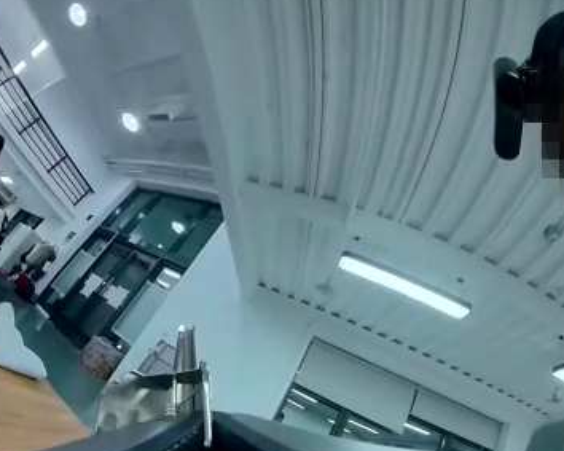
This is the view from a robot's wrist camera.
Query: What is the depth value of the point at [29, 324], in m?
Result: roughly 2.04 m
Query: Say which is nearer to the lens: the point at [101, 284] or the point at [168, 82].
Result: the point at [101, 284]
Query: Estimate depth: the point at [266, 391]. Report lengths in m.
Result: roughly 2.67 m
